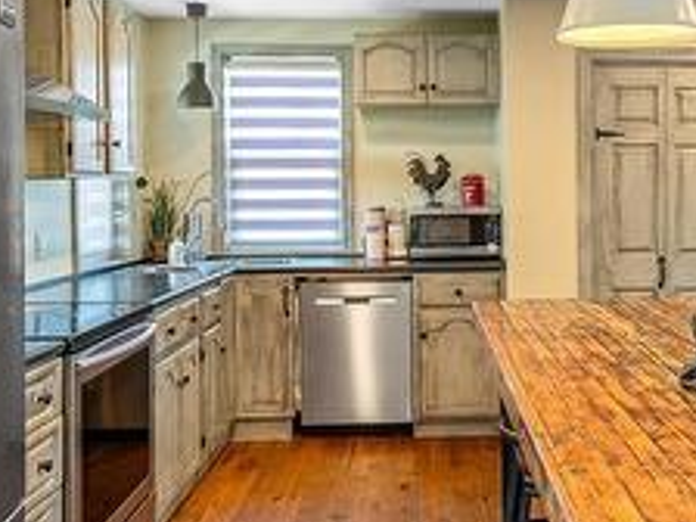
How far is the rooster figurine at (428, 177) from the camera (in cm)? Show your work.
Endpoints: (435, 154), (435, 206)
Actual size ≈ 30.7 cm
Apparent size = 206 − 154 = 52 px
Focal length ≈ 880 px
Distance = focal length × actual size / apparent size = 880 × 30.7 / 52 = 519.5 cm
